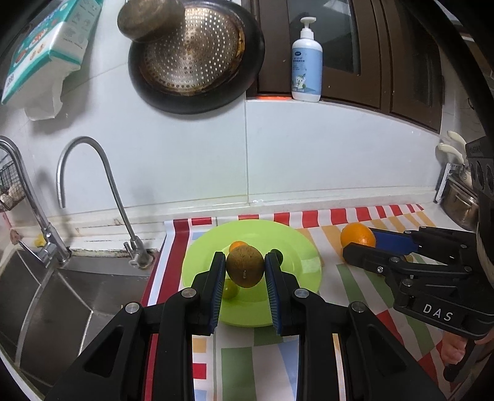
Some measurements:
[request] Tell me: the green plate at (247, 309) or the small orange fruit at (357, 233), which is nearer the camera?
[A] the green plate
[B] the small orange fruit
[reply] B
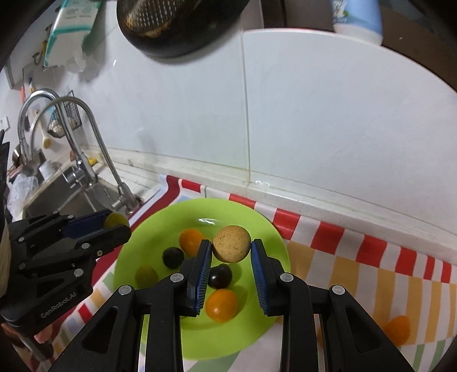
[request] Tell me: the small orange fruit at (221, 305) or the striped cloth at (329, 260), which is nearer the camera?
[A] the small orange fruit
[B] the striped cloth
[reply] A
